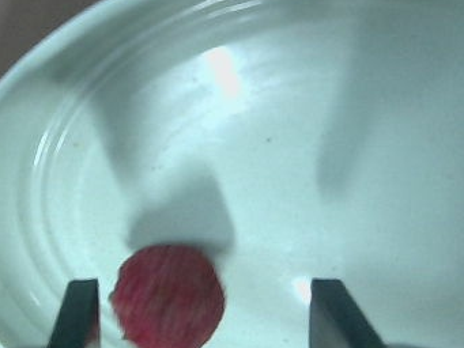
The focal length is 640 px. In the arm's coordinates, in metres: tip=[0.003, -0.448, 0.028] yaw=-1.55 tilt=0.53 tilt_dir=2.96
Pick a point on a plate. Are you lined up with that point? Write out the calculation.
Plate: pixel (347, 102)
Going straight down, the gripper lands at: (211, 238)
Offset right in the picture ≈ 0.029 m
Offset up in the picture ≈ 0.049 m
Picture right, in the arm's axes = (cos(yaw), sin(yaw)) = (cos(-1.55), sin(-1.55)) = (0.021, -1.000)
Picture up, in the arm's axes = (-sin(yaw), cos(yaw)) = (1.000, 0.021)
Move = offset right × picture right + offset up × picture up = 0.029 × (0.021, -1.000) + 0.049 × (1.000, 0.021) = (0.050, -0.028) m
New position = tip + move = (0.003, -0.448) + (0.050, -0.028) = (0.053, -0.476) m
Distance to move = √(0.050² + (-0.028)²) = 0.057 m
Lined up (within 0.02 m)? 0.057 ≥ 0.02, so no
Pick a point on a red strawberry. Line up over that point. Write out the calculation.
Red strawberry: pixel (166, 298)
Going straight down, the gripper lands at: (211, 238)
Offset right in the picture ≈ -0.011 m
Offset up in the picture ≈ -0.010 m
Picture right, in the arm's axes = (cos(yaw), sin(yaw)) = (cos(-1.55), sin(-1.55)) = (0.021, -1.000)
Picture up, in the arm's axes = (-sin(yaw), cos(yaw)) = (1.000, 0.021)
Move = offset right × picture right + offset up × picture up = -0.011 × (0.021, -1.000) + (-0.010) × (1.000, 0.021) = (-0.010, 0.011) m
New position = tip + move = (0.003, -0.448) + (-0.010, 0.011) = (-0.007, -0.437) m
Distance to move = √((-0.010)² + 0.011²) = 0.015 m
Lined up to begin with (within 0.02 m)? 0.015 < 0.02, so yes
